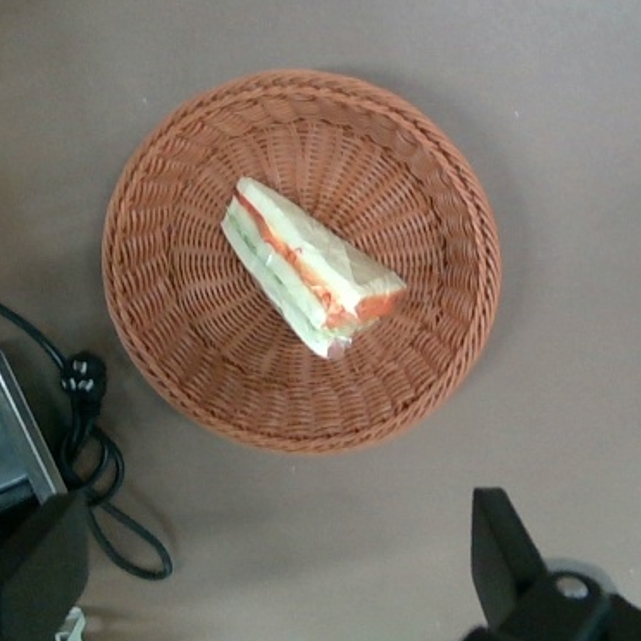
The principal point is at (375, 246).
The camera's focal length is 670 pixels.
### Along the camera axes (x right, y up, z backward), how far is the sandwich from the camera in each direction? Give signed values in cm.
(-4.3, -1.5, -44.8)

